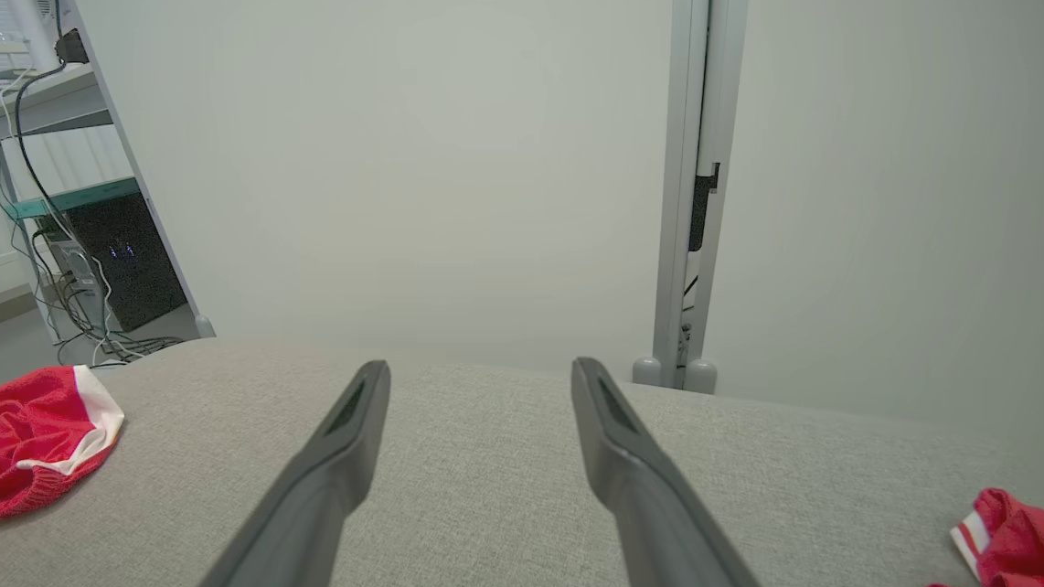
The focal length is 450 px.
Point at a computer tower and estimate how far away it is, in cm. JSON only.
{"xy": [111, 225], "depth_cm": 158.2}
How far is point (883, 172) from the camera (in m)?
0.45
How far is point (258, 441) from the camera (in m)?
0.35
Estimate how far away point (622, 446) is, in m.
0.08
